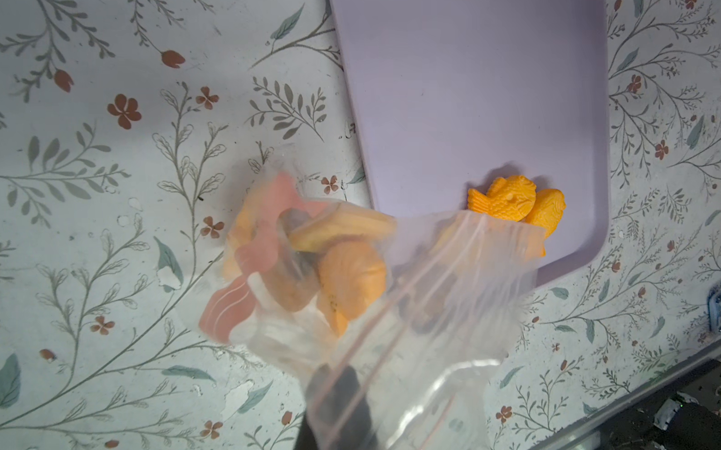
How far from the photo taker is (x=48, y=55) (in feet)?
0.491

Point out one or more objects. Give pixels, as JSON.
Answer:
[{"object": "resealable bag", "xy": [353, 272]}]

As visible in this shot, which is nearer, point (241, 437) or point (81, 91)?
point (81, 91)

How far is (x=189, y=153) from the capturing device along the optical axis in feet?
0.591

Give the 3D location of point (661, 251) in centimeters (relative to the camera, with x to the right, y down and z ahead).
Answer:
(31.7, 2.5, 34.2)

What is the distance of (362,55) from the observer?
0.650 ft

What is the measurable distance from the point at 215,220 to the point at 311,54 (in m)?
0.118

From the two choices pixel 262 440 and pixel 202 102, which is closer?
pixel 202 102

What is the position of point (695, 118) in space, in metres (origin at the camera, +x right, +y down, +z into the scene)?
(0.330, -0.099, 0.316)

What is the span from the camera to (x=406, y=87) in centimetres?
21.2

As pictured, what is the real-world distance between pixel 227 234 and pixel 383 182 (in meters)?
0.112

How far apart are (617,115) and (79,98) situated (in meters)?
0.406

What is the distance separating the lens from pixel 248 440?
0.757 ft

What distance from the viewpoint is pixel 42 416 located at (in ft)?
0.605

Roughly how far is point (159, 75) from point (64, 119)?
5.5 centimetres

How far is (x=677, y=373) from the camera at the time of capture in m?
0.401

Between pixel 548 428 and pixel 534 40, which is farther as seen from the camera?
pixel 548 428

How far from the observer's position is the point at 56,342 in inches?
7.02
